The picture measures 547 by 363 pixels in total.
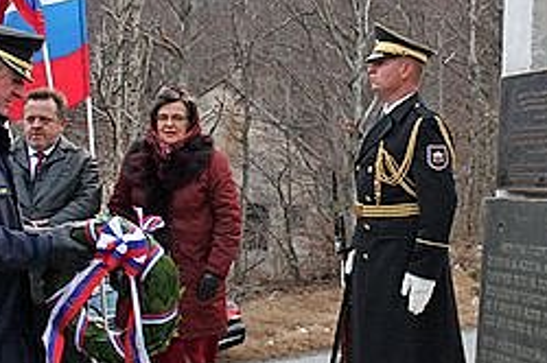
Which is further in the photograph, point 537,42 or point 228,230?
point 228,230

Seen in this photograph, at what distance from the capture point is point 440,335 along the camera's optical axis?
529 centimetres

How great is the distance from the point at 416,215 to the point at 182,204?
1448 mm

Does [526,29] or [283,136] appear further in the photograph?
[283,136]

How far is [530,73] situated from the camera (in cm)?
424

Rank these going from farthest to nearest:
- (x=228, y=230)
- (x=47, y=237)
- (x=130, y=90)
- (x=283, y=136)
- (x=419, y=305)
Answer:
1. (x=283, y=136)
2. (x=130, y=90)
3. (x=228, y=230)
4. (x=419, y=305)
5. (x=47, y=237)

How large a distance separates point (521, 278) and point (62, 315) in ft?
7.41

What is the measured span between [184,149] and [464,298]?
11750 mm

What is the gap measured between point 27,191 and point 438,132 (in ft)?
6.58

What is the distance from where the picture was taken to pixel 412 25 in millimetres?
26562

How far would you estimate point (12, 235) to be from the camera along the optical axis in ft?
13.2

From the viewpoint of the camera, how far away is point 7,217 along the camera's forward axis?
415 cm

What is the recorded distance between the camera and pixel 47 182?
19.7ft

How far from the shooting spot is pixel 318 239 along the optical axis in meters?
24.0

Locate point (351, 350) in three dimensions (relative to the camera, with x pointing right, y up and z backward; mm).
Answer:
(361, -787, -5473)

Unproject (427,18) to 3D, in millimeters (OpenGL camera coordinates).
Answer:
(3600, 3805, -27497)

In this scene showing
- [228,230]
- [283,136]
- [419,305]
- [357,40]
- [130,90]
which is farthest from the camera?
[283,136]

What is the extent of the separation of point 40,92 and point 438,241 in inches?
92.3

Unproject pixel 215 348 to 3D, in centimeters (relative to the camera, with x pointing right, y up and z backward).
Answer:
(-30, -89, -633)

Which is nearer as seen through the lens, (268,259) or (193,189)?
(193,189)

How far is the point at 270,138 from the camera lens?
29.3m

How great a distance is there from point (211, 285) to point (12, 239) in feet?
6.98

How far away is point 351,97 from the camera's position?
23.5 meters
